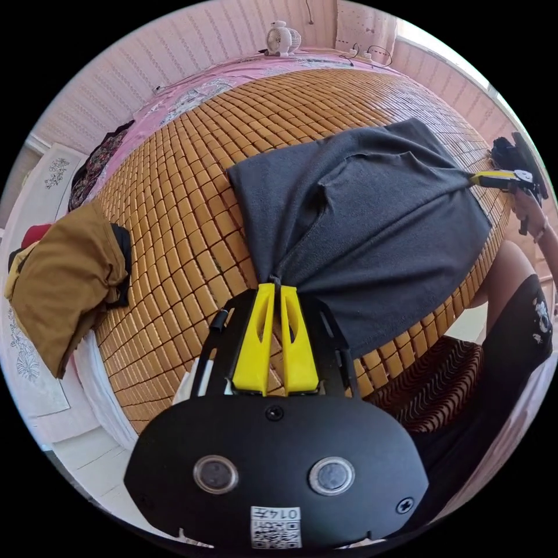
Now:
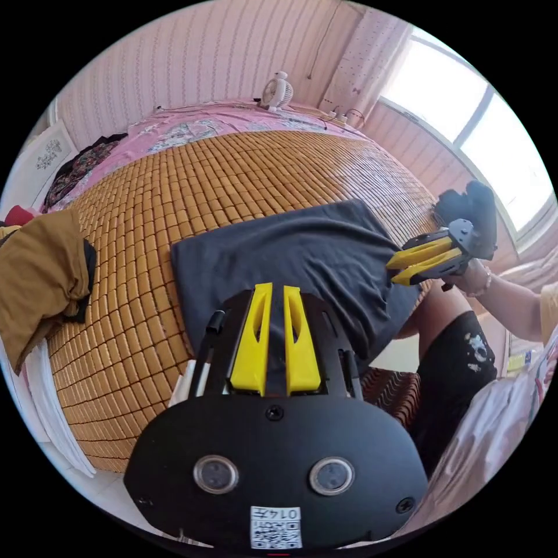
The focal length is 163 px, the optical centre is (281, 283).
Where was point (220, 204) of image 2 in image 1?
[257, 148]
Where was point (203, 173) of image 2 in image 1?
[227, 123]
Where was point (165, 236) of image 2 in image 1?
[200, 196]
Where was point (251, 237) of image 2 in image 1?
[303, 178]
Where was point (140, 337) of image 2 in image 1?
[189, 311]
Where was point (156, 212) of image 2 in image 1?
[184, 174]
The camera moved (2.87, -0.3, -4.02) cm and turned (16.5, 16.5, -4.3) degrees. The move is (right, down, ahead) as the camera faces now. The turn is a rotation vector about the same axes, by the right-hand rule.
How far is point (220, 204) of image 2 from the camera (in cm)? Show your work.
In image 1: (257, 148)
Lens distortion: too large to triangulate
Estimated depth ≈ 30.9 cm
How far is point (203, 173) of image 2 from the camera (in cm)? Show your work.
In image 1: (227, 123)
Lens distortion: too large to triangulate
Estimated depth ≈ 34.3 cm
